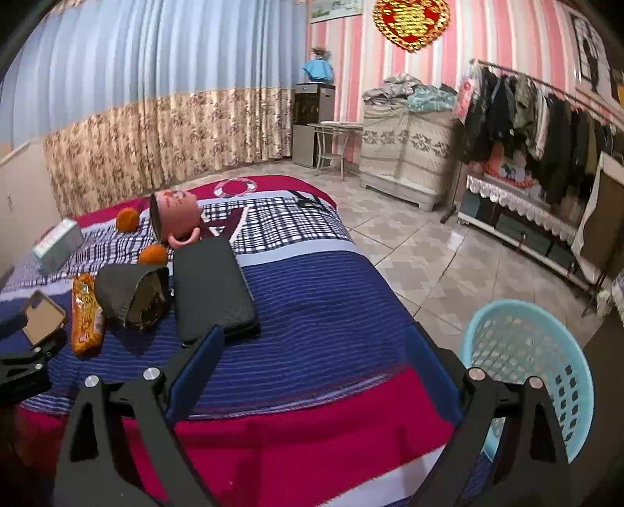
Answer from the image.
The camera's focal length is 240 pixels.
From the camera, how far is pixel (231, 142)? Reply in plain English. The camera sees pixel (231, 142) at a depth of 2.357 m.
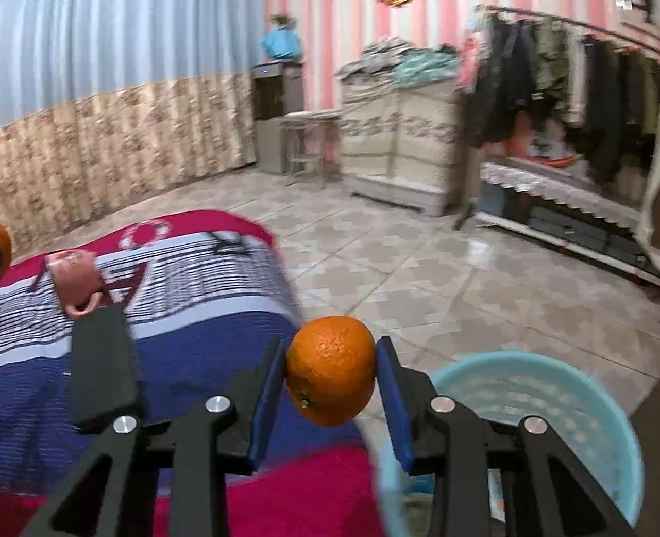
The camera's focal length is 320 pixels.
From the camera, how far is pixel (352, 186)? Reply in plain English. The camera sees pixel (352, 186) at a depth of 2.128 m.
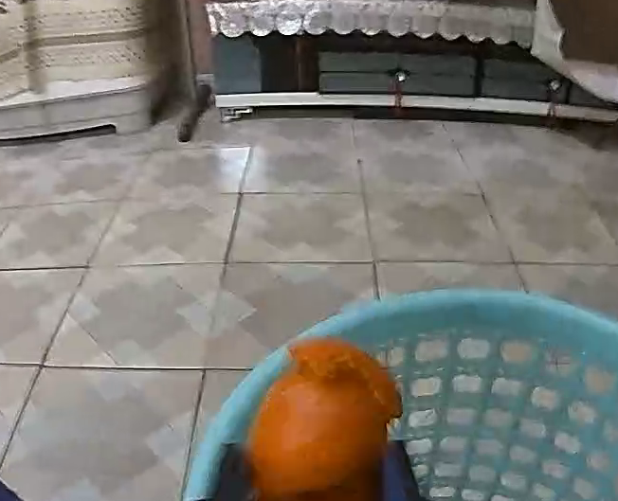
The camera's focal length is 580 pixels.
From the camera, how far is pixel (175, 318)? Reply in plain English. The camera sees pixel (175, 318) at a depth of 1.048 m.
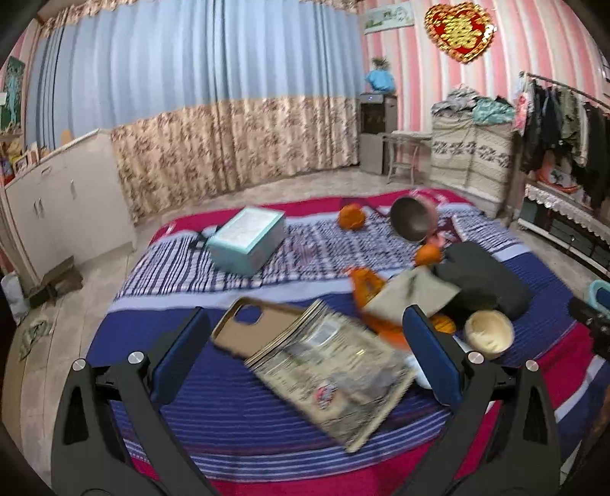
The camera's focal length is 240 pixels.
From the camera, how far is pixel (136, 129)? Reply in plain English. The camera sees pixel (136, 129) at a depth of 1.513 m.
